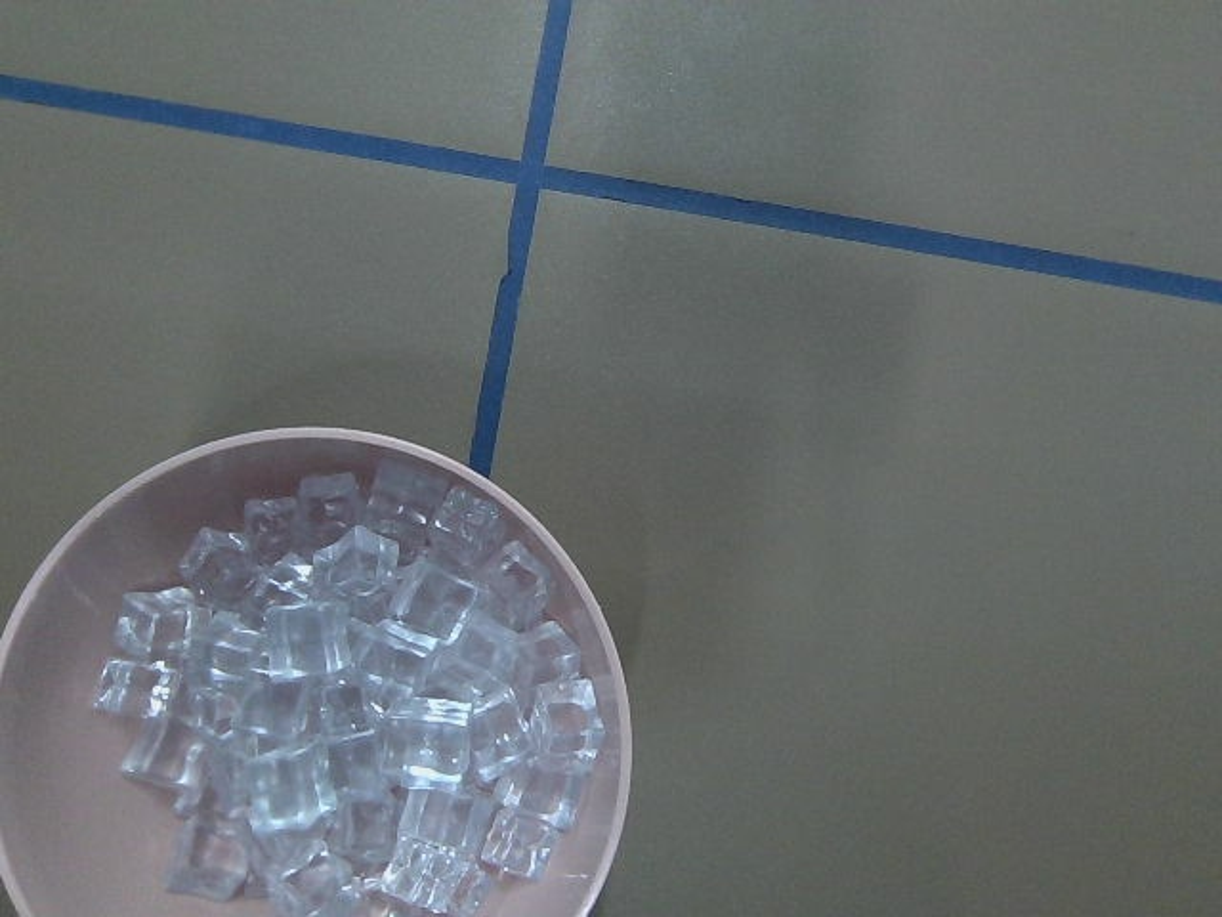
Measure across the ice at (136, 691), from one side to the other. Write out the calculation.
Real size ≈ 1.9 cm
Opposite edges: (134, 714), (139, 663)
Apparent size = √((139 − 134)² + (714 − 663)²) = 51 px
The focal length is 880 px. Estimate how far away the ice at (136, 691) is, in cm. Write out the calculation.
Distance = focal length × real size / apparent size = 880 × 1.9 / 51 = 32.8 cm
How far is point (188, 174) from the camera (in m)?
0.378
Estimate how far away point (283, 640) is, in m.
0.320
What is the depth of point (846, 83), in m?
0.388
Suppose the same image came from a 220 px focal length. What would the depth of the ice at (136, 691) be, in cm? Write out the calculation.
Distance = focal length × real size / apparent size = 220 × 1.9 / 51 = 8.2 cm
